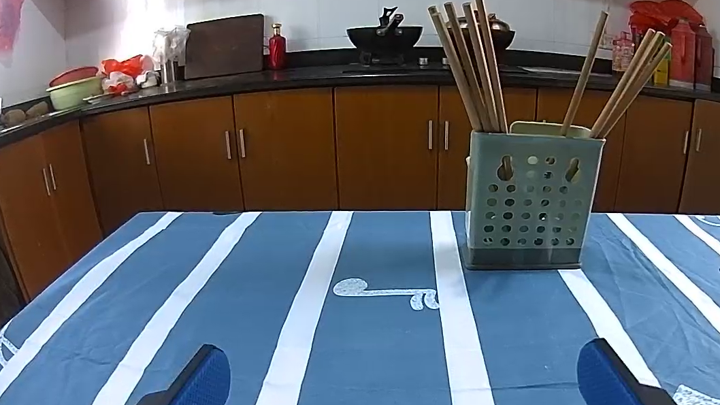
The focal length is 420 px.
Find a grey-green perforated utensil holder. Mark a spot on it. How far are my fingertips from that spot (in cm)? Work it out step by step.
Where the fingertips would meet: pixel (403, 334), depth ≈ 13.1 cm
Grey-green perforated utensil holder: pixel (532, 177), depth ≈ 38.6 cm
Forward = object depth - fingertip depth = 38.6 - 13.1 = 25.5 cm
Right of the fingertips ≈ 12.2 cm
Down from the fingertips ≈ -7.9 cm
Distance = sqrt(forward^2 + right^2 + down^2) = sqrt(25.5^2 + 12.2^2 + (-7.9)^2) = 29.4 cm
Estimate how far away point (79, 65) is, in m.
1.750
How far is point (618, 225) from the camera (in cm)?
53.2
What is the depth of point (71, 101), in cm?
151.6
